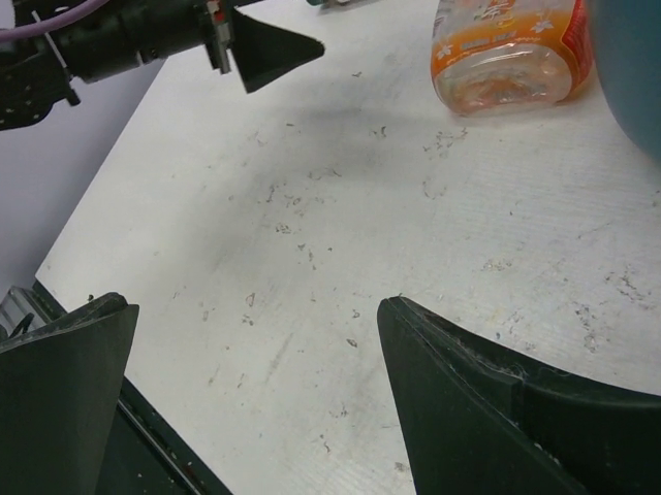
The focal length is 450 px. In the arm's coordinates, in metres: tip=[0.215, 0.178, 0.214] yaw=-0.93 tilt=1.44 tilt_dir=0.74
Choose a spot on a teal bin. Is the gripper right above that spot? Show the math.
Teal bin: pixel (646, 31)
Where the gripper would land: (452, 405)
Offset right in the image: about 0.144 m
Offset up in the image: about 0.112 m
Image right, in the arm's axes = (cos(yaw), sin(yaw)) = (cos(-0.93), sin(-0.93)) = (0.598, -0.802)
Image up, in the arm's axes = (-sin(yaw), cos(yaw)) = (0.802, 0.598)
Move = offset right * image right + offset up * image up = 0.144 * (0.598, -0.802) + 0.112 * (0.802, 0.598) = (0.176, -0.049) m
Goal = tip + move = (0.215, 0.178) + (0.176, -0.049) = (0.391, 0.129) m
Distance to move = sqrt(0.176^2 + (-0.049)^2) = 0.183 m
Lined up (within 0.02 m)? 0.183 >= 0.02, so no
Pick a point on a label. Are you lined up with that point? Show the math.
Label: pixel (478, 25)
Where the gripper would land: (452, 405)
Offset right in the image: about 0.093 m
Offset up in the image: about 0.259 m
Image right, in the arm's axes = (cos(yaw), sin(yaw)) = (cos(-0.93), sin(-0.93)) = (0.598, -0.802)
Image up, in the arm's axes = (-sin(yaw), cos(yaw)) = (0.802, 0.598)
Move = offset right * image right + offset up * image up = 0.093 * (0.598, -0.802) + 0.259 * (0.802, 0.598) = (0.263, 0.080) m
Goal = tip + move = (0.215, 0.178) + (0.263, 0.080) = (0.478, 0.258) m
Distance to move = sqrt(0.263^2 + 0.080^2) = 0.275 m
Lined up (within 0.02 m)? 0.275 >= 0.02, so no
